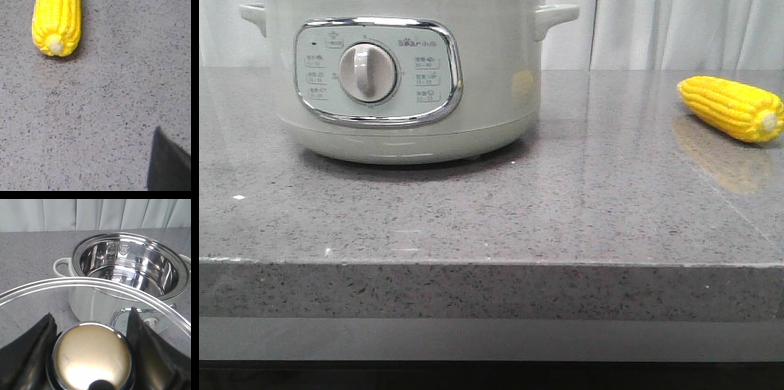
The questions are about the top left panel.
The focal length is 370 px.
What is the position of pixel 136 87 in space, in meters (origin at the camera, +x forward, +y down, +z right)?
(0.367, -0.008, 0.039)

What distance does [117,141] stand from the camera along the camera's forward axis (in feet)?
1.071

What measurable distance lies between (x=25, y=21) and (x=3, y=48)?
0.161ft

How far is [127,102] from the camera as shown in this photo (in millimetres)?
354

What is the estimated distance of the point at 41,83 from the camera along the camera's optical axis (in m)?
0.360

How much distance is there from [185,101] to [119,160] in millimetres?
90

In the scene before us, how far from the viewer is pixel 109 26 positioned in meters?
0.421

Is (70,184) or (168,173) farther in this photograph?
(70,184)

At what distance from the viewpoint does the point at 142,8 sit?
44.5 cm

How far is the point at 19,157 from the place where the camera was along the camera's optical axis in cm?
30.8

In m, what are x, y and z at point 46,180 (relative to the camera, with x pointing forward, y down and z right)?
(0.298, 0.066, -0.038)

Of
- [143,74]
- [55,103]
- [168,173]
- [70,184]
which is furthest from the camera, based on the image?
[143,74]

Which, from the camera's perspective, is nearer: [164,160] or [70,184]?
[164,160]

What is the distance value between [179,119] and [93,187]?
0.337 feet

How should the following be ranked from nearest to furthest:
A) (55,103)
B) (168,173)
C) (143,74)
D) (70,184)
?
(168,173) < (70,184) < (55,103) < (143,74)

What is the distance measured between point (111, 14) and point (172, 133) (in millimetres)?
166

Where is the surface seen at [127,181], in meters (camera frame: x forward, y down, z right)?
(0.305, 0.067, 0.024)

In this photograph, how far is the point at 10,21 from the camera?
0.415 meters

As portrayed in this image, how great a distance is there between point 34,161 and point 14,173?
19mm

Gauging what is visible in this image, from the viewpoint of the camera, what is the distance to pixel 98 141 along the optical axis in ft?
1.065

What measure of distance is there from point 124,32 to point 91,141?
0.146 metres

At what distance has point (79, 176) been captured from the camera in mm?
303
